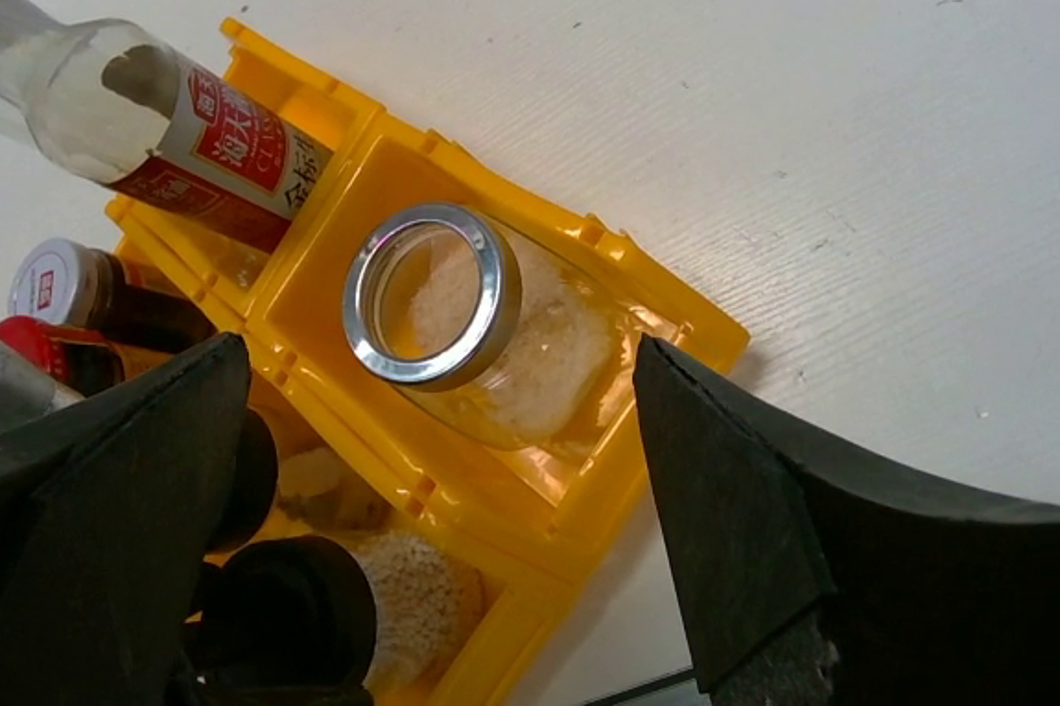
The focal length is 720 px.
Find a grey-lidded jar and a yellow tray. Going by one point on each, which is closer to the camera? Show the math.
Grey-lidded jar: pixel (476, 319), depth ≈ 24.4 cm
Yellow tray: pixel (533, 522), depth ≈ 28.2 cm
Depths: 24.4 < 28.2
Closer to the camera: grey-lidded jar
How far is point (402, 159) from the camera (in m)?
0.333
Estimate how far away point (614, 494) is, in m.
0.277
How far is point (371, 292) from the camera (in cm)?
27.3
